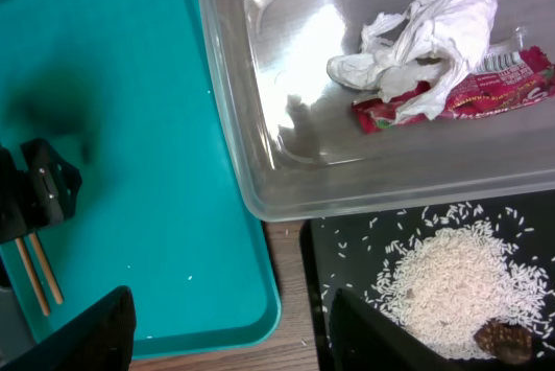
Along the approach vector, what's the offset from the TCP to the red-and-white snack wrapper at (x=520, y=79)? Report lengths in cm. 17.4 cm
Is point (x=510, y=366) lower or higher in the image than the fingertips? lower
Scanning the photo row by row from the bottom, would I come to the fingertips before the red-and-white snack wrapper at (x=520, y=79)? yes
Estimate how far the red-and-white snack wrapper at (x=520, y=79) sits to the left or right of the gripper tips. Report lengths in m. right by 0.203 m
